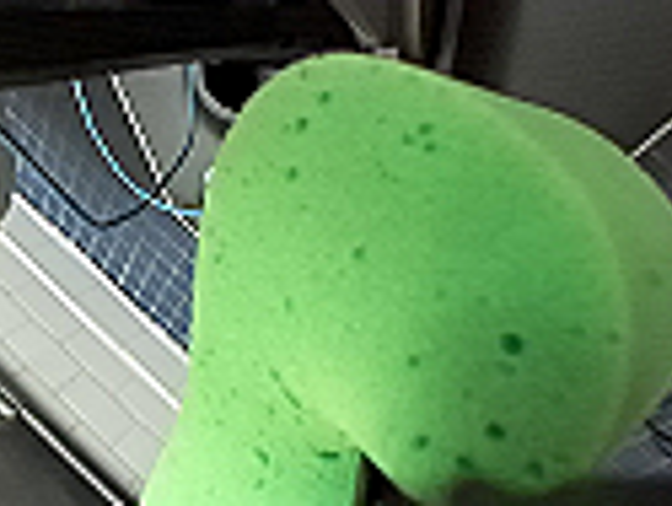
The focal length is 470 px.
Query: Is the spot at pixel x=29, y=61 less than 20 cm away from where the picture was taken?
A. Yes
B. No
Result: A.
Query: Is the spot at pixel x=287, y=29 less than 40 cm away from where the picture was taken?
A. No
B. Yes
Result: B.
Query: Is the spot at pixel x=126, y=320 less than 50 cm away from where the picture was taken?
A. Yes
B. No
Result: B.
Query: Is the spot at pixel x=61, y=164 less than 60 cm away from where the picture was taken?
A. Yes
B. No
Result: B.
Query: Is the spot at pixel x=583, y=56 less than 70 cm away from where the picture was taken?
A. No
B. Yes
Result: B.
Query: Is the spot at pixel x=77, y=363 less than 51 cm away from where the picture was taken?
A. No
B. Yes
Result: A.
